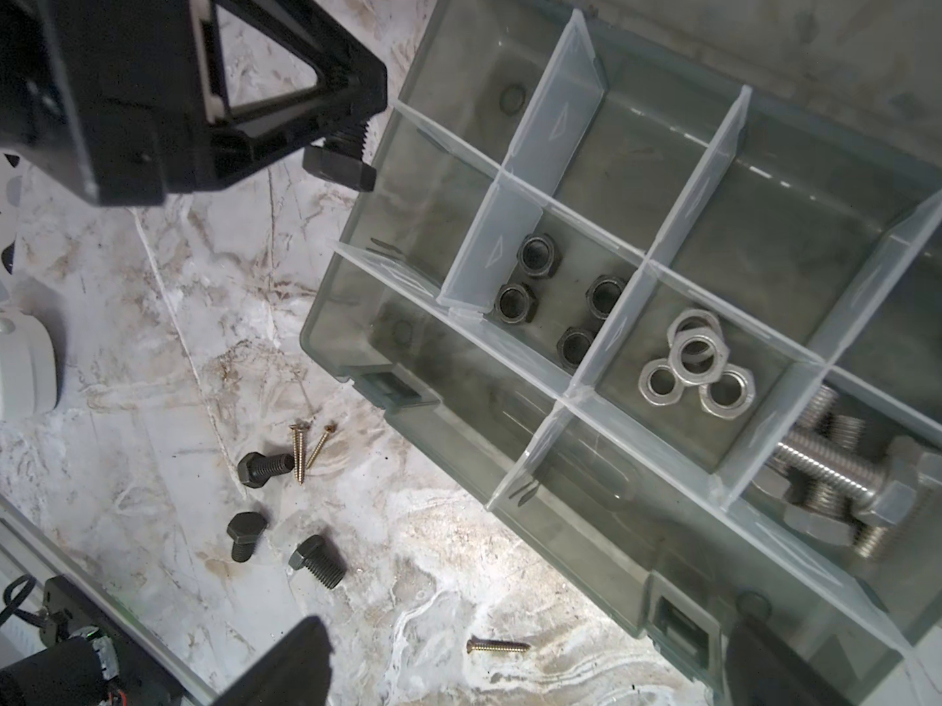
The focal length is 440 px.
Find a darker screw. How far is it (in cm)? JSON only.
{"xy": [310, 556], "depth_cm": 29.9}
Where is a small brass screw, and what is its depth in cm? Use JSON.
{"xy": [493, 645], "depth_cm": 26.5}
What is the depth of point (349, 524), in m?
0.304
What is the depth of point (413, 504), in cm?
28.5
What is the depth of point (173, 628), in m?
0.383
